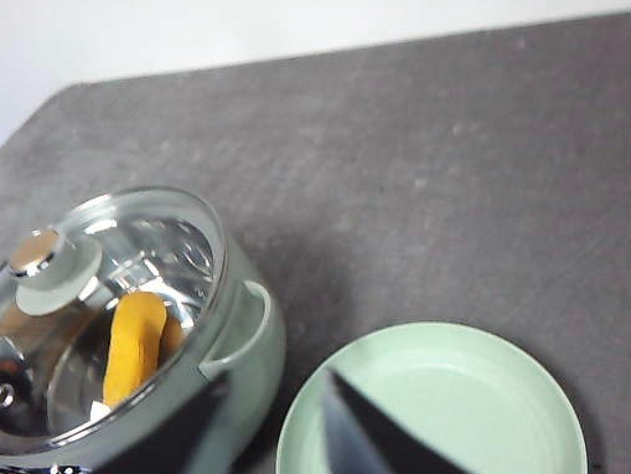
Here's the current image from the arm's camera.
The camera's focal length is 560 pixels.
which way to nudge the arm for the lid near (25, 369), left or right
left
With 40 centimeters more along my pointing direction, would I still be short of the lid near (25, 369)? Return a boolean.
False
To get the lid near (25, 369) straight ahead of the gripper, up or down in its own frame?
down
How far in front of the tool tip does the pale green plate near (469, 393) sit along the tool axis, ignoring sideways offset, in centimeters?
23
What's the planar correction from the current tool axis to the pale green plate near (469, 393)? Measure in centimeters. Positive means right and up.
14, -15
